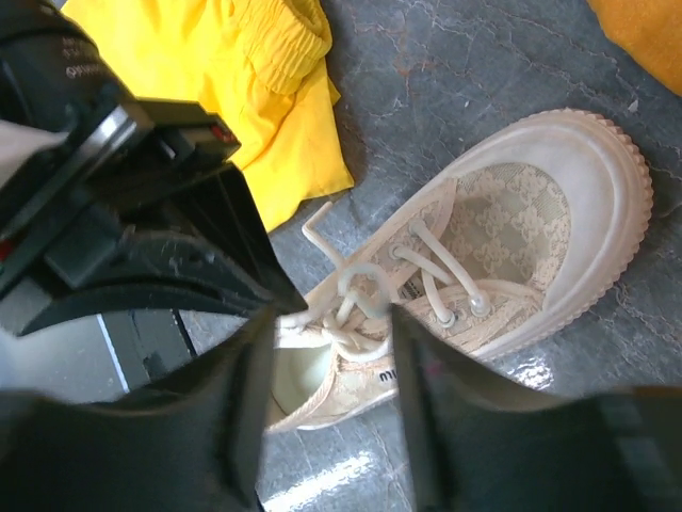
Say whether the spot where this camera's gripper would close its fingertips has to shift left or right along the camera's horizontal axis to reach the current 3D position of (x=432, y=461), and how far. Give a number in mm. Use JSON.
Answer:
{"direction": "right", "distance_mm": 22}

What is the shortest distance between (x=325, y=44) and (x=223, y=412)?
0.829 ft

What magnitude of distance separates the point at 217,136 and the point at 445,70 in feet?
0.510

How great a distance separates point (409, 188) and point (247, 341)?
0.186 meters

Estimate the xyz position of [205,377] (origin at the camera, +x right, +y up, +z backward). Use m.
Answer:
(-0.027, -0.024, -0.085)

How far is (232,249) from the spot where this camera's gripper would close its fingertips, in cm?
5.6

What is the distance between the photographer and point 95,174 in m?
0.105

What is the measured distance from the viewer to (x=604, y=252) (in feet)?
0.561

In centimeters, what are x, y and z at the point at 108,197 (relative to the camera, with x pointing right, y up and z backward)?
(-5.9, 1.5, -10.5)

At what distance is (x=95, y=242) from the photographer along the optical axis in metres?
0.104

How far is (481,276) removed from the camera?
21.2 cm

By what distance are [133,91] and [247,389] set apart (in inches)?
16.40

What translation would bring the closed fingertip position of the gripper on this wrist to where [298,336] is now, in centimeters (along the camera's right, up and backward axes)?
(-1.9, -2.1, -7.2)

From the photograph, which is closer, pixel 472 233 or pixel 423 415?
pixel 423 415

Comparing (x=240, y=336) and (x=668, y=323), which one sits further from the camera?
(x=668, y=323)

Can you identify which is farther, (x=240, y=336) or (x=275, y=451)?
(x=275, y=451)

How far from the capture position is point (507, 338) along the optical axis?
198 mm

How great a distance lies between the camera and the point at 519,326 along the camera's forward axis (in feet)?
0.637

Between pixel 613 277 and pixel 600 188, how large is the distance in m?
0.047

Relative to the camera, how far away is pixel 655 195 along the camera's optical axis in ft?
0.649

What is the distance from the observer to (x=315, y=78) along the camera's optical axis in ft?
0.950

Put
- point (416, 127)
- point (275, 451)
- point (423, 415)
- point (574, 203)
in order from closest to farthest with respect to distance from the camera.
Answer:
point (423, 415)
point (574, 203)
point (416, 127)
point (275, 451)

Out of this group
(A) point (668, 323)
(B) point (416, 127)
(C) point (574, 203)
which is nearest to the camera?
(C) point (574, 203)

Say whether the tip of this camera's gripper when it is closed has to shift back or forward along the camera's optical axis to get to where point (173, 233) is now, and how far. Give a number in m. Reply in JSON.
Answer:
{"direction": "back", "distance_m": 0.025}

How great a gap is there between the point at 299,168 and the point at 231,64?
9.9 cm

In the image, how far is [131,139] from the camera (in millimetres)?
102

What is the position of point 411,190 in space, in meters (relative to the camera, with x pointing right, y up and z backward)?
(0.047, 0.043, -0.267)
